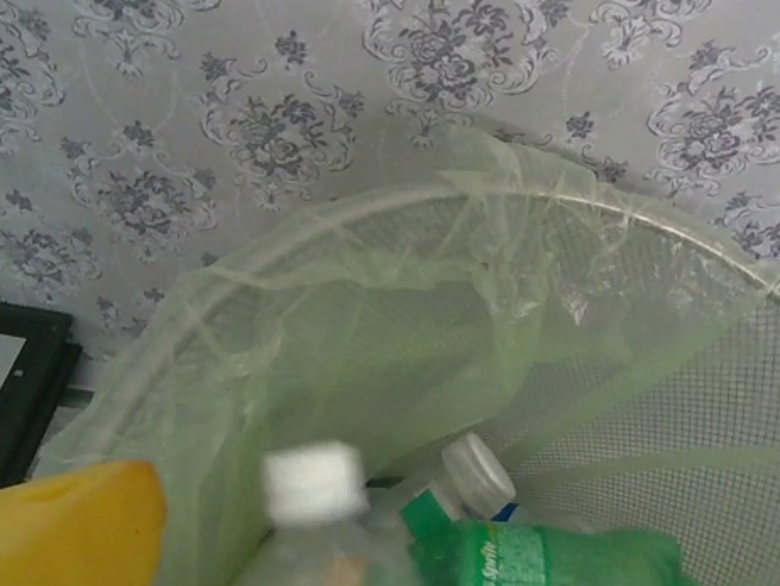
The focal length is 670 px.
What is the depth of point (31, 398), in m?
0.36
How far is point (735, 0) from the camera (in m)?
0.23
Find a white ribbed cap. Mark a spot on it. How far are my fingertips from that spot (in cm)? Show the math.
Where the fingertips would meet: at (491, 496), depth ≈ 9.3 cm
White ribbed cap: at (313, 483), depth ≈ 22.1 cm
Ahead = object depth − fingertip depth = 22.1 − 9.3 = 12.8 cm
Right of the fingertips ≈ -5.8 cm
Down from the fingertips ≈ 4.4 cm
Distance = √(ahead² + right² + down²) = √(12.8² + (-5.8)² + 4.4²) = 14.7 cm
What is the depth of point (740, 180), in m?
0.29
